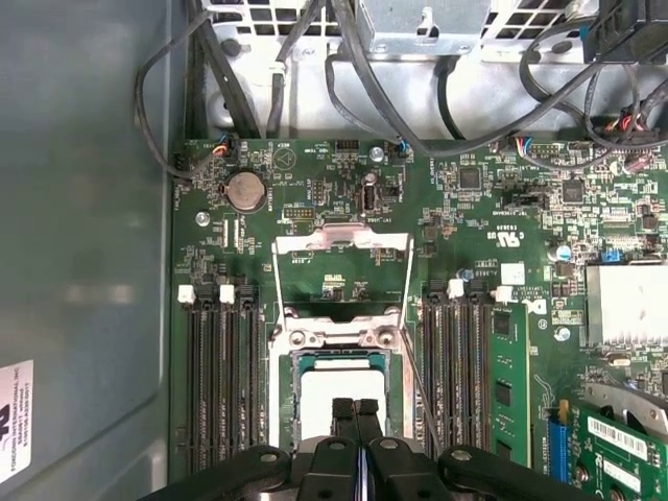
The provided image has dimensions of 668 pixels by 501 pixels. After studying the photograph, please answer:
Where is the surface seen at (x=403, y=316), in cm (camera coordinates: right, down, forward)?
(3.8, 3.3, 21.9)

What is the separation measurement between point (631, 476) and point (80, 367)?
8.55 inches

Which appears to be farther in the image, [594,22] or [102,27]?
[594,22]

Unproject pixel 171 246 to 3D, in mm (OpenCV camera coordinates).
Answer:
(-86, -4, 223)

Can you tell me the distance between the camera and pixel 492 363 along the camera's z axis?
214 millimetres

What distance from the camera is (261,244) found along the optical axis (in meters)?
0.224

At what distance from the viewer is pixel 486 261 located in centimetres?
22.7

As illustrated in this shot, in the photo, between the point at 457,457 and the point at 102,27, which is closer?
the point at 457,457

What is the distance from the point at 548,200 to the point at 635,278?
2.38 inches

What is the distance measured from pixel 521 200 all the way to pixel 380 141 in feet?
0.272

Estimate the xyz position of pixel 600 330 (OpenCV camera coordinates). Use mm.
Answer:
(141, 40, 215)

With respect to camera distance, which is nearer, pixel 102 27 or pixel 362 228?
pixel 102 27

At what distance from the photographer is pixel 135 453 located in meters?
0.182

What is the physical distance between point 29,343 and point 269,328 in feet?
0.386

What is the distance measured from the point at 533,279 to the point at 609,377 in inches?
2.65

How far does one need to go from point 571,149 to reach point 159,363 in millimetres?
252

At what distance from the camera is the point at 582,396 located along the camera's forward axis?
8.76 inches

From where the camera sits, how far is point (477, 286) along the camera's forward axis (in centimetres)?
22.1

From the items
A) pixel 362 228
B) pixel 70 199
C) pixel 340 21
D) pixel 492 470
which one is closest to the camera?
pixel 492 470

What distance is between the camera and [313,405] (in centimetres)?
21.1

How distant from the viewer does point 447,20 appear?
0.149 meters

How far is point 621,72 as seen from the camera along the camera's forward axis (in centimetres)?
24.6

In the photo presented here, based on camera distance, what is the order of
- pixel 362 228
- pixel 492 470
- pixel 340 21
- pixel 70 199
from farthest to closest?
pixel 362 228 → pixel 340 21 → pixel 70 199 → pixel 492 470
